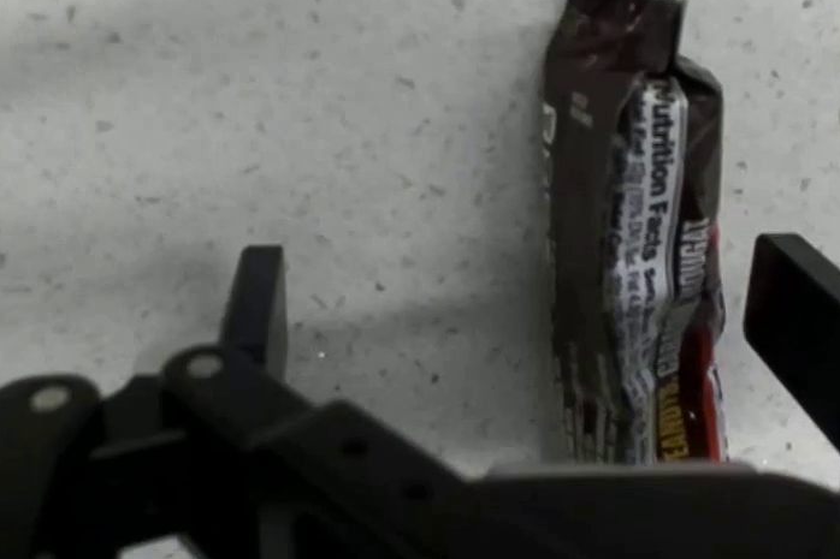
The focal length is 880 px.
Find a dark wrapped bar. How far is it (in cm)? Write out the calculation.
Location: (630, 259)
Edges: (548, 218), (716, 218)
Apparent size = 716 - 548 = 168 px
True size ≈ 2.8 cm
Depth = focal length * true size / apparent size = 880 * 2.8 / 168 = 14.7 cm
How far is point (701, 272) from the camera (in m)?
0.156
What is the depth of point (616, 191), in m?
0.145
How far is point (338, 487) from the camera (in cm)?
8.6
